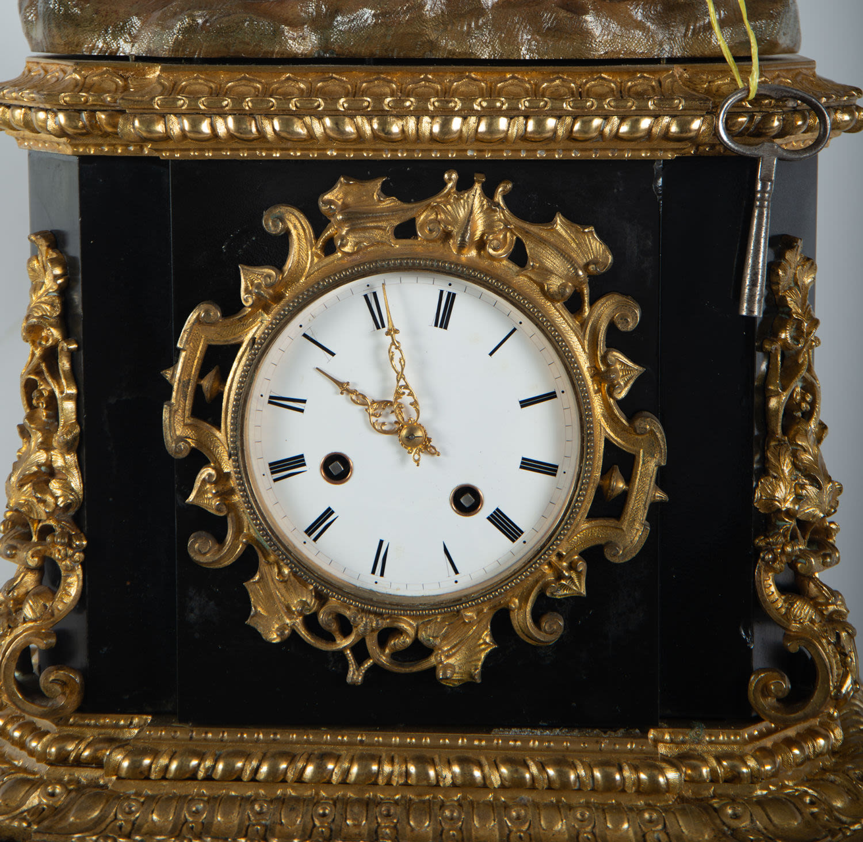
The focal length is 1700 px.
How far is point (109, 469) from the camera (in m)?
0.47
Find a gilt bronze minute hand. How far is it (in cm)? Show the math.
Pixel: (403, 394)
Edge pixels: (381, 286), (419, 463)
Apparent size = √((419 - 381)² + (463 - 286)²) = 181 px
True size ≈ 4.9 cm
Depth = focal length · true size / apparent size = 1700 · 4.9 / 181 = 46.0 cm
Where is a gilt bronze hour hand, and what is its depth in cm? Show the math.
Pixel: (371, 408)
Edge pixels: (316, 367), (401, 431)
Apparent size = √((401 - 316)² + (431 - 367)²) = 106 px
True size ≈ 2.9 cm
Depth = focal length · true size / apparent size = 1700 · 2.9 / 106 = 46.5 cm
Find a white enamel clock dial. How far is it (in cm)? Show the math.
Pixel: (374, 474)
Edge pixels: (241, 433), (581, 443)
Apparent size = √((581 - 241)² + (443 - 433)²) = 340 px
True size ≈ 9.2 cm
Depth = focal length · true size / apparent size = 1700 · 9.2 / 340 = 46.0 cm
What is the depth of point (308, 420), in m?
0.46
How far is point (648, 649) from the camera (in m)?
0.47
